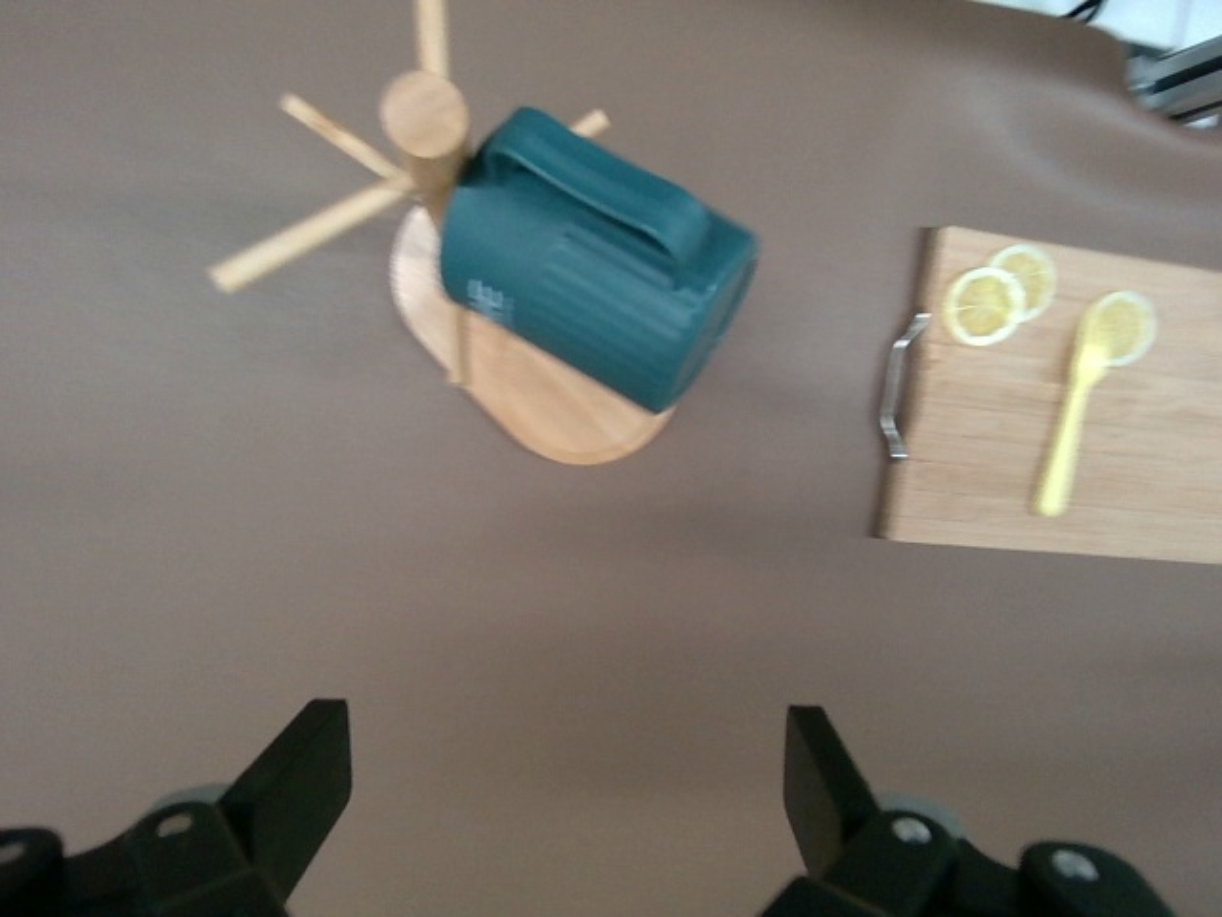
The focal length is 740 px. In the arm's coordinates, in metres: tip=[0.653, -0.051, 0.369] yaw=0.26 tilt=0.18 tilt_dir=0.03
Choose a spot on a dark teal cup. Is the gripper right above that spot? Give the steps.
Dark teal cup: pixel (579, 249)
Going straight down, the gripper lands at: (509, 490)
Error right in the picture ≈ 0.017 m
Error up in the picture ≈ 0.123 m
Picture right, in the arm's axes = (cos(yaw), sin(yaw)) = (cos(0.26), sin(0.26)) = (0.966, 0.257)
Picture up, in the arm's axes = (-sin(yaw), cos(yaw)) = (-0.257, 0.966)
Move = error right × picture right + error up × picture up = 0.017 × (0.966, 0.257) + 0.123 × (-0.257, 0.966) = (-0.015, 0.123) m
New position = tip + move = (0.653, -0.051) + (-0.015, 0.123) = (0.638, 0.072) m
Length of the move = √((-0.015)² + 0.123²) = 0.124 m
Lined up (within 0.02 m)? 0.124 ≥ 0.02, so no
